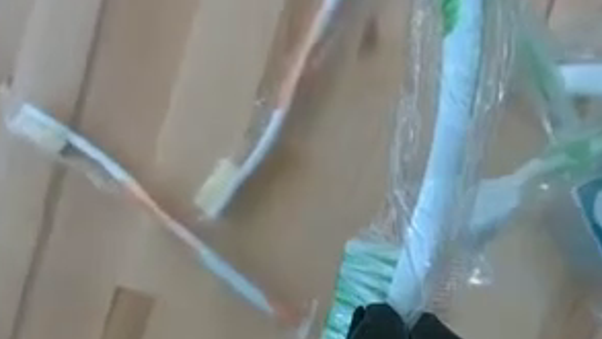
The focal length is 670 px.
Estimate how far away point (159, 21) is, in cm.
35.1
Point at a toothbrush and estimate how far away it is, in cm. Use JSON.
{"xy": [31, 124], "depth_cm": 35.6}
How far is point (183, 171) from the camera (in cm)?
35.2
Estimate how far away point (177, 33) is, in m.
0.35
